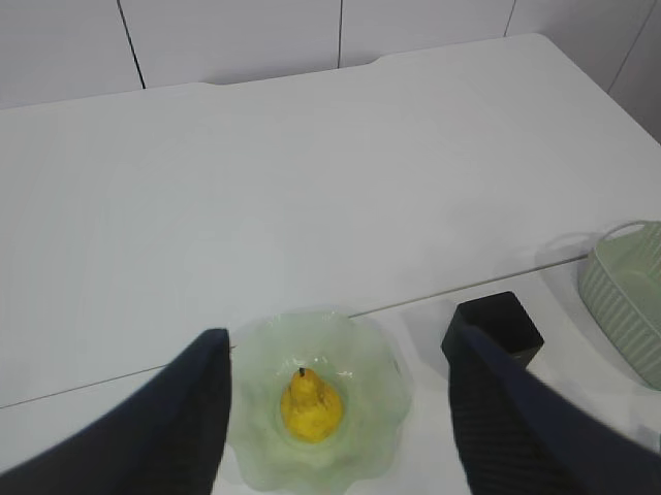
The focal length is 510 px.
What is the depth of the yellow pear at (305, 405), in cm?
57.5
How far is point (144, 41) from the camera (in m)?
0.94
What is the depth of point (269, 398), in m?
0.62
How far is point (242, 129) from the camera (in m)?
0.95
